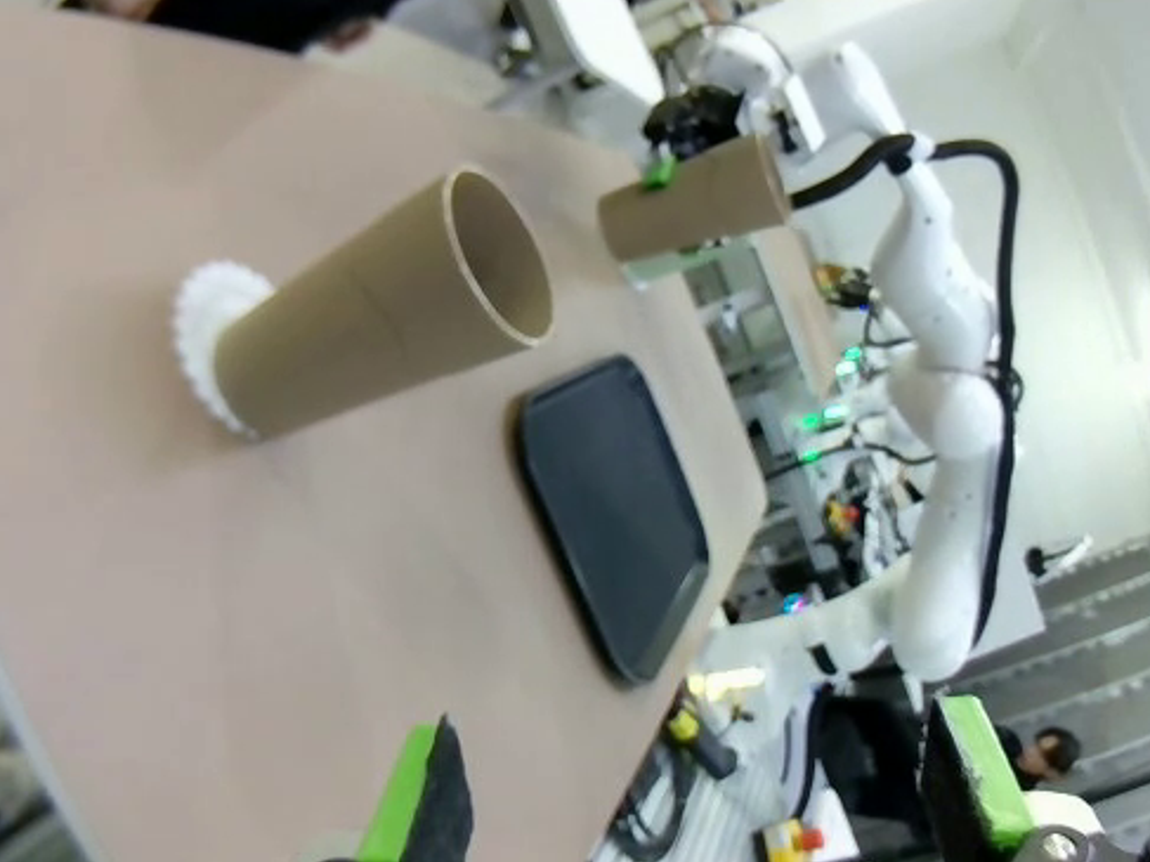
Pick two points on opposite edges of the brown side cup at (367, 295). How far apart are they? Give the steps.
Physical size ≈ 7.0 cm
Edge pixels: (343, 246), (413, 385)
Size in pixels = sqrt((413 - 343)^2 + (385 - 246)^2) = 156 px
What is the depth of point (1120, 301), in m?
4.766
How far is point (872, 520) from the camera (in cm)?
290.0
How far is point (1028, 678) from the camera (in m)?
4.679
